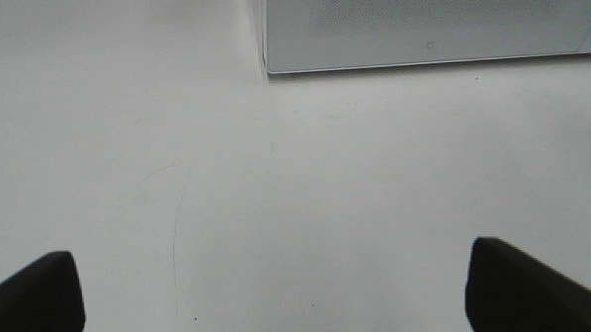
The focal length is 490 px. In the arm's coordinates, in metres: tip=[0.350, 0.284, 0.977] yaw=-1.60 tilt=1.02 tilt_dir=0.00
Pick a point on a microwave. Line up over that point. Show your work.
Microwave: pixel (425, 2)
Going straight down, the gripper lands: below the image
Offset right in the image ≈ 0.146 m
Offset up in the image ≈ 0.381 m
Image right, in the arm's axes = (cos(yaw), sin(yaw)) = (cos(-1.60), sin(-1.60)) = (-0.029, -1.000)
Image up, in the arm's axes = (-sin(yaw), cos(yaw)) = (1.000, -0.029)
Move = offset right · image right + offset up · image up = 0.146 · (-0.029, -1.000) + 0.381 · (1.000, -0.029) = (0.377, -0.157) m
New position = tip + move = (0.350, 0.284) + (0.377, -0.157) = (0.727, 0.127) m
Distance to move = √(0.377² + (-0.157)²) = 0.408 m
Already lined up (within 0.02 m)? 0.408 ≥ 0.02, so no
